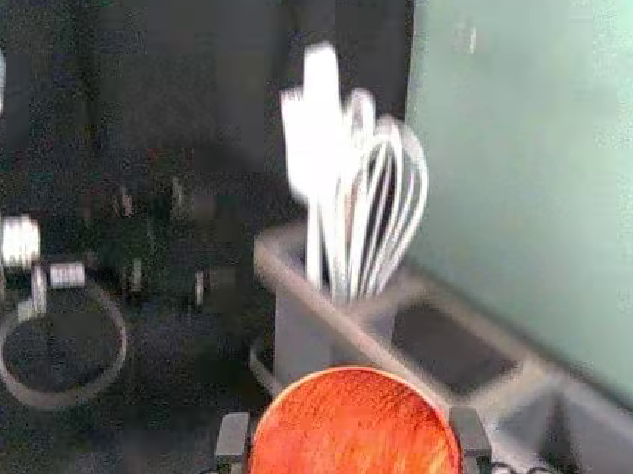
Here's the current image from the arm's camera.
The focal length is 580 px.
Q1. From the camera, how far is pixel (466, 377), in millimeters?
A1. Approximately 244 millimeters

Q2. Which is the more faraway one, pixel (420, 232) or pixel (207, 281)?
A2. Pixel (420, 232)

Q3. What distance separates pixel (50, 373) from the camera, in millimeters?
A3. Approximately 441 millimeters

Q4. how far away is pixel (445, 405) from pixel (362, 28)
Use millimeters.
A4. Approximately 757 millimeters

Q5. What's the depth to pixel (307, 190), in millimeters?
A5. Approximately 286 millimeters

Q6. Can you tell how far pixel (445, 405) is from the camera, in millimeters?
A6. Approximately 226 millimeters

